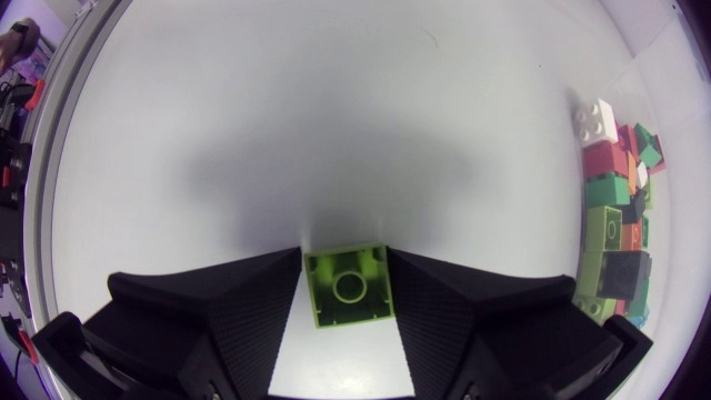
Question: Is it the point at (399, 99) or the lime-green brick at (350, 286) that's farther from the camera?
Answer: the point at (399, 99)

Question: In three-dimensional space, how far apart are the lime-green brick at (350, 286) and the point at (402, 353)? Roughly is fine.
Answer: 5 cm

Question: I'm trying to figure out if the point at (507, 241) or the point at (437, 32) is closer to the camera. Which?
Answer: the point at (507, 241)

